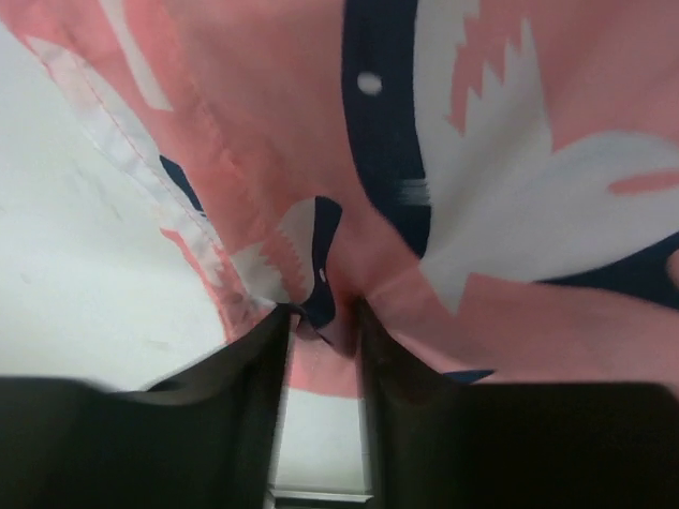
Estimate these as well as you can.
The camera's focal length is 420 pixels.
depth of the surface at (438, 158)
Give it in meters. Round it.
0.10m

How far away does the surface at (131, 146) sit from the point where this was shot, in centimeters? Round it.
11cm

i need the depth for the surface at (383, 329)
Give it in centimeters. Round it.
11cm

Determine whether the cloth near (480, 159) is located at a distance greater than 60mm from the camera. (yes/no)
Yes

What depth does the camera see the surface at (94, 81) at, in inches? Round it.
4in

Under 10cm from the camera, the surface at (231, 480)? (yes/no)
Yes

